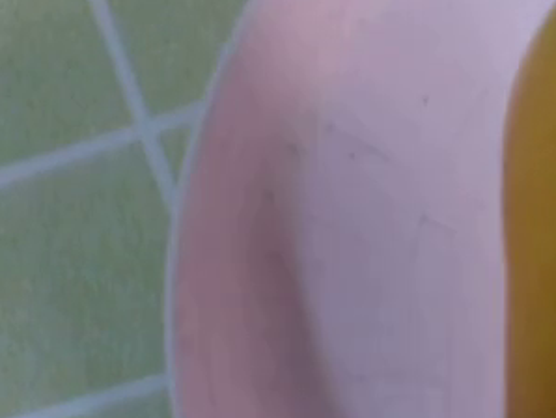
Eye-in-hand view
spatial distance point (407, 124) to the pink plate seen at (325, 237) (metres): 0.023
depth at point (68, 150) (metres): 0.197
point (17, 163) / point (53, 120) distance (metres): 0.010
